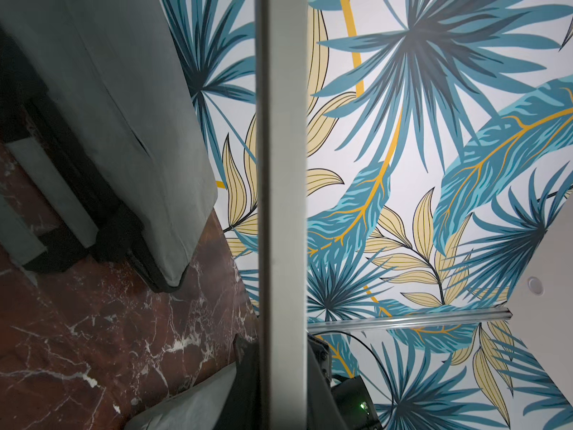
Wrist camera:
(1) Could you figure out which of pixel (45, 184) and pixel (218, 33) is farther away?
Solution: pixel (218, 33)
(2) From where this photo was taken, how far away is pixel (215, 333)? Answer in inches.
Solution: 21.1
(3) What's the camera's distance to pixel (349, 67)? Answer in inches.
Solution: 18.6
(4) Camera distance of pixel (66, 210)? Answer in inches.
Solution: 8.8
